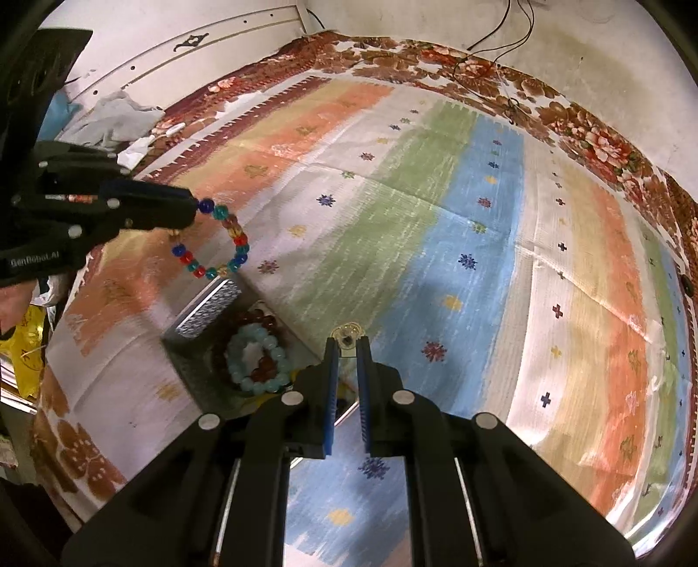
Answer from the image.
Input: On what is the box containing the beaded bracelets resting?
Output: The box is resting on a striped cloth.
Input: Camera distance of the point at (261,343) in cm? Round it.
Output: 22 cm
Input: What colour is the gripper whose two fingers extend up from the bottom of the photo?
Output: The gripper is black.
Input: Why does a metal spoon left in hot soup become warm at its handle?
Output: Heat travels along the metal by conduction.
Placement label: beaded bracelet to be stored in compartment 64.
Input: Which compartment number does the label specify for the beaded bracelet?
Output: Compartment 64.
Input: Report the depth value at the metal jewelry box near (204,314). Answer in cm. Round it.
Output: 20 cm
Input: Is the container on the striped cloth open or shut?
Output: It is open.
